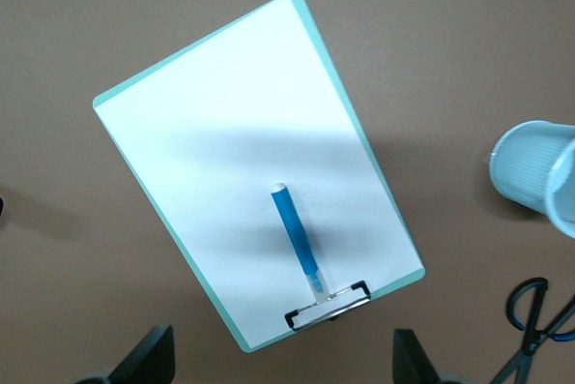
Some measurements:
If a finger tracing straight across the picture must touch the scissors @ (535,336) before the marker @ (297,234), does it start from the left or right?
right
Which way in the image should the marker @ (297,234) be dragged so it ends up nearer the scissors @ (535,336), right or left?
right
